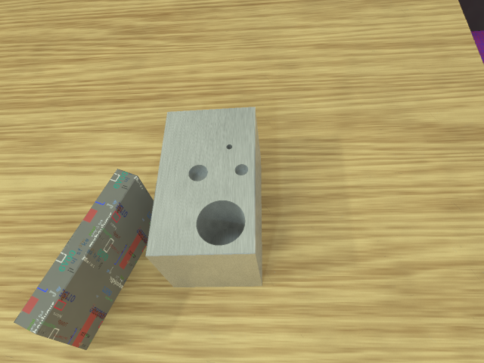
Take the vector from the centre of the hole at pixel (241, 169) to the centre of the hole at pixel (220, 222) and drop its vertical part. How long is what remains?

46 mm

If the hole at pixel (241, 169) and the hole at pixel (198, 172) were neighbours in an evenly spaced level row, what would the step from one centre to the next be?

34 mm

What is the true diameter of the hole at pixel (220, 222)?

36 mm

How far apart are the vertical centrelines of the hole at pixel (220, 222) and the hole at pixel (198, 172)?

47 mm

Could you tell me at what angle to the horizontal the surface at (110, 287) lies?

90 degrees

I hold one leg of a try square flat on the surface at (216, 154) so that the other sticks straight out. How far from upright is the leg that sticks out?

0 degrees

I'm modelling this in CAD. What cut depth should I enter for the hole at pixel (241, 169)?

8 mm

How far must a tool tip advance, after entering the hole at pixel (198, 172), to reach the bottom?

11 mm

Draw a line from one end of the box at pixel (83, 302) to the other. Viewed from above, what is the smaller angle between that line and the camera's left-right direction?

67 degrees

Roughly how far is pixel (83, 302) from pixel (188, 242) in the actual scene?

98 mm

